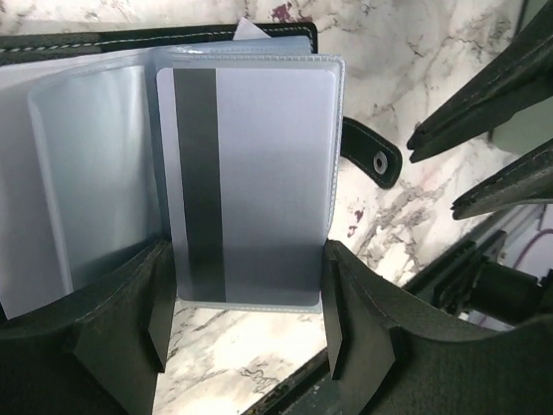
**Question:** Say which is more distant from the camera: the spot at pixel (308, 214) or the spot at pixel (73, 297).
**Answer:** the spot at pixel (308, 214)

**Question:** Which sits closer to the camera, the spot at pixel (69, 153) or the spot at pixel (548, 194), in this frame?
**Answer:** the spot at pixel (69, 153)

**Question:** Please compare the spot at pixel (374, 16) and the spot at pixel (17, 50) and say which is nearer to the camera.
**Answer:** the spot at pixel (17, 50)

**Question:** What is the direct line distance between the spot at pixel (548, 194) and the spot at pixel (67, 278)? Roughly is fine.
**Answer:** 6 inches

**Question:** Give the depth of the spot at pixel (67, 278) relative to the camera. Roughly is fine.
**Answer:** 4 inches

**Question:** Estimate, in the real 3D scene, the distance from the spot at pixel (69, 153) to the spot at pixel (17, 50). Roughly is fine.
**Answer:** 1 inch

